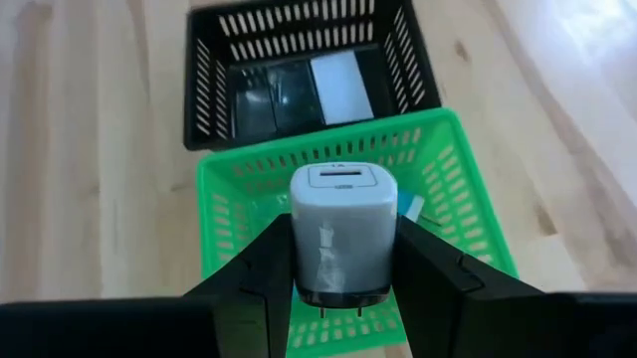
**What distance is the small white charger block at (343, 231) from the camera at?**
Looks like 3.3 in.

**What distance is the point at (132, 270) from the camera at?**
Looks like 8.9 in.

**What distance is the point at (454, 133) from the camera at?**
Looks like 7.1 in.

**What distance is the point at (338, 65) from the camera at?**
Looks like 9.7 in.

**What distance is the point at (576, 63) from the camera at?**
Looks like 9.8 in.

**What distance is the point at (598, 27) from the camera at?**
Looks like 10.2 in.

